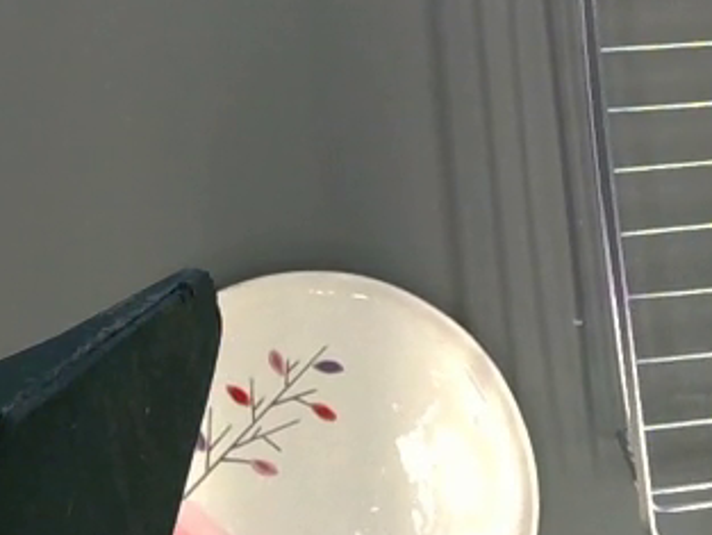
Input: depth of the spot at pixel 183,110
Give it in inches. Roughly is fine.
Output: 17 in.
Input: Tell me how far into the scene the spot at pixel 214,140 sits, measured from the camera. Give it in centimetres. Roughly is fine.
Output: Close to 44 cm.
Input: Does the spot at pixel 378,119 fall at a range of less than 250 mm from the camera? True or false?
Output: false
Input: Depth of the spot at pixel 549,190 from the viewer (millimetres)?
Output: I'd say 433 mm.
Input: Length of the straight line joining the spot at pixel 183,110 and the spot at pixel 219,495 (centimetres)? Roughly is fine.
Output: ~18 cm
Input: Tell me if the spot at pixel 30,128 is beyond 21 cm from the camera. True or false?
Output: true
